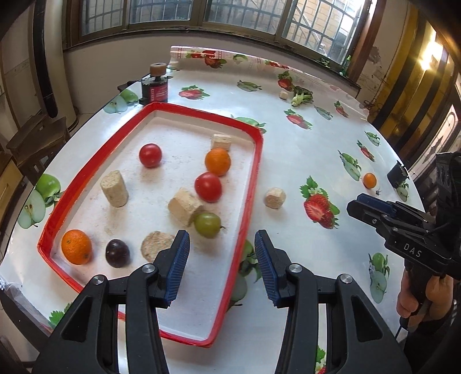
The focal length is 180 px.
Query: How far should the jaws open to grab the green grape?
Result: about 2.8 cm
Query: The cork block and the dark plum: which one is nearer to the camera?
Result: the dark plum
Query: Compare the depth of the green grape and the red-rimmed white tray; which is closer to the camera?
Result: the green grape
